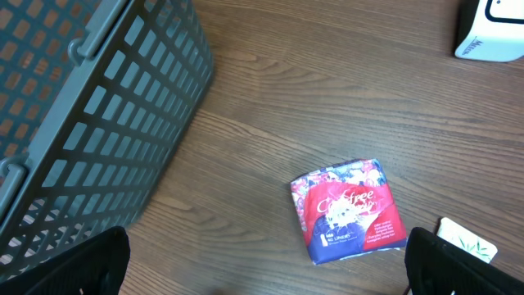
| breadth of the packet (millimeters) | 128 |
